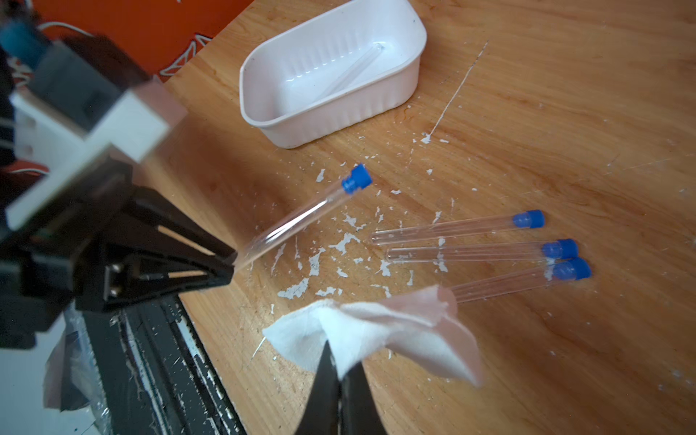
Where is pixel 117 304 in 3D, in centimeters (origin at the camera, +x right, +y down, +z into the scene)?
(-14.2, 5.5, 15.5)

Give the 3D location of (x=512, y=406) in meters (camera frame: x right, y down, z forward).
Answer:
(0.133, 0.141, 0.188)

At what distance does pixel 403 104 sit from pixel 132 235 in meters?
0.324

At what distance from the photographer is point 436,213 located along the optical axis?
265 millimetres

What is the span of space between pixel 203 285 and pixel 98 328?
11.07 inches

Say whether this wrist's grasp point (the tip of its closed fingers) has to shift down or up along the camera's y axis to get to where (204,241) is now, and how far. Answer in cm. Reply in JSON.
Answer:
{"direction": "up", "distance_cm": 2.9}

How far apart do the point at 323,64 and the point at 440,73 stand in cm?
18.7

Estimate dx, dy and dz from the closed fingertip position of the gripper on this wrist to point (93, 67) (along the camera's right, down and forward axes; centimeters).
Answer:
(-11.2, -11.2, 1.5)

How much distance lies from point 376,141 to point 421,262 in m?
0.159

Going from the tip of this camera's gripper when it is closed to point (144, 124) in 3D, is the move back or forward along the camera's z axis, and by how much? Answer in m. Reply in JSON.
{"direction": "forward", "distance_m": 0.028}

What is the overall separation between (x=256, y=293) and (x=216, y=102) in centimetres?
36.6

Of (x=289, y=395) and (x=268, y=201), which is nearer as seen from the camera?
(x=289, y=395)

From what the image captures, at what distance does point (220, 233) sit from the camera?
33.6cm

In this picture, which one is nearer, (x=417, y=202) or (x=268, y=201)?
(x=417, y=202)

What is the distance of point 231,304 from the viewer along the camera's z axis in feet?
0.947

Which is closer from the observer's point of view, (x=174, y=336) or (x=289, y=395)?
(x=289, y=395)

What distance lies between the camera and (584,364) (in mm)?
187

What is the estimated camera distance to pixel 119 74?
118 mm

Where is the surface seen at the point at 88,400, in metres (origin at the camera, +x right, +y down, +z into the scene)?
(-0.296, 0.207, 0.286)

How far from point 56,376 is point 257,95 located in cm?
42.6

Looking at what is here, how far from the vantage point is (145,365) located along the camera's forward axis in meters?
0.289

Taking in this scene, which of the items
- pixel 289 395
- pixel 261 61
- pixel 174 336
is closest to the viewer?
pixel 289 395

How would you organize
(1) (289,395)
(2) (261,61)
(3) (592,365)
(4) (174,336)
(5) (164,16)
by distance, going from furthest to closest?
(5) (164,16)
(2) (261,61)
(4) (174,336)
(1) (289,395)
(3) (592,365)

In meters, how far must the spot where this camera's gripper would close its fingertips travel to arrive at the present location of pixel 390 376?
0.156

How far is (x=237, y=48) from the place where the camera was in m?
0.527

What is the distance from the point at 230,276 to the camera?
18.6 cm

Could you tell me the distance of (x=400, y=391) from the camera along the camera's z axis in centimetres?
21.1
